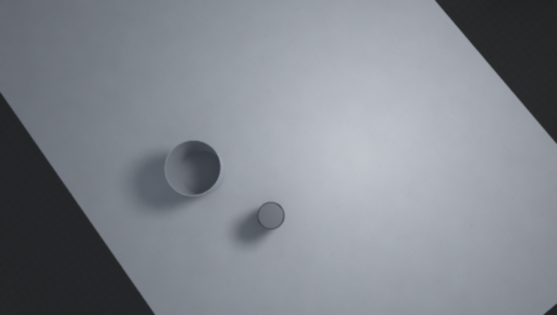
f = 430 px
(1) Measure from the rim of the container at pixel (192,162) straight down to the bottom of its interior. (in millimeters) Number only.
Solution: 128
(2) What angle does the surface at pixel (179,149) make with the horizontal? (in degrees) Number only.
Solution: 87
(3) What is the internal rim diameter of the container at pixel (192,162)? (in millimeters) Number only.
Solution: 130
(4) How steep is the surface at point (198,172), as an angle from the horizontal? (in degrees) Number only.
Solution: 0
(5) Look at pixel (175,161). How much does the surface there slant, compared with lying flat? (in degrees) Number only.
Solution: 87
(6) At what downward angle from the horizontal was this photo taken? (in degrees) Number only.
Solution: 83
